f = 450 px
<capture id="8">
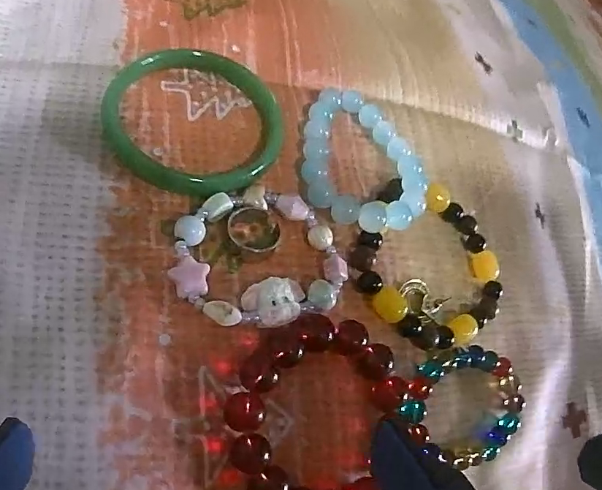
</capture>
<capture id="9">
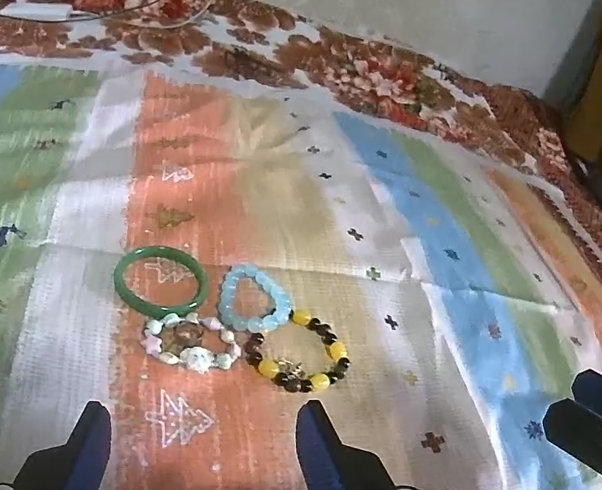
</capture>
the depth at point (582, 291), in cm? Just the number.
65.2
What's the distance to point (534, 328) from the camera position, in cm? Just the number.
49.8
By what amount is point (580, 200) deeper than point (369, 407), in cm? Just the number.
69.3
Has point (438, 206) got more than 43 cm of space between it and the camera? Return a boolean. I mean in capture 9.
True
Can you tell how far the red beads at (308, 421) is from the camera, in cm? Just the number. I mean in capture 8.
14.6
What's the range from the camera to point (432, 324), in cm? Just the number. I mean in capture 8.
17.8
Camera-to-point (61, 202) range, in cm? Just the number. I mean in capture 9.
35.7
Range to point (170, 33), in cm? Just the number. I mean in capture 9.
78.1
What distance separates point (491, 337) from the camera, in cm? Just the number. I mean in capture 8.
19.5
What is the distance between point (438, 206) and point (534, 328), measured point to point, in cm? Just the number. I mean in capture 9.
21.8
